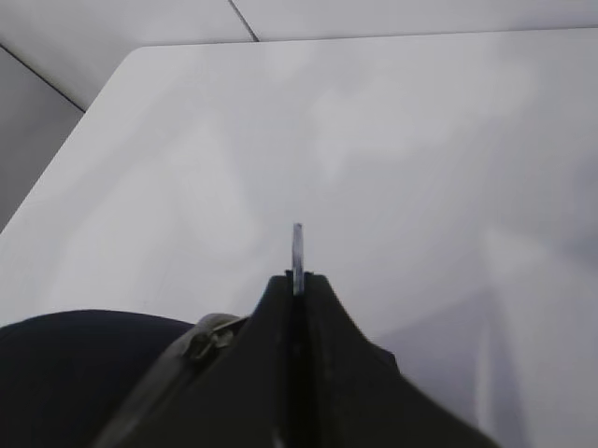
- Tell me which of point <567, 145> and point <273, 308> is more distant from the lens. Use a full sentence.
- Out of point <567, 145> and point <273, 308>, the one further from the camera is point <567, 145>.
- closer to camera: point <253, 222> or point <342, 42>? Use a full sentence.
- Looking at point <253, 222> and point <342, 42>, the camera sits closer to point <253, 222>.
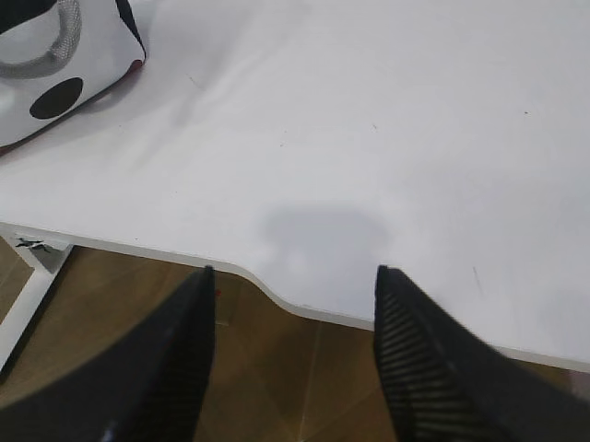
- Tell me which of point <304, 94> and point <278, 270> is more distant from the lens. Use a full sentence.
- Out of point <304, 94> and point <278, 270>, the one further from the camera is point <304, 94>.
- closer to camera: point <42, 354> or point <352, 204>? Use a full sentence.
- Looking at point <42, 354> and point <352, 204>, the camera sits closer to point <352, 204>.
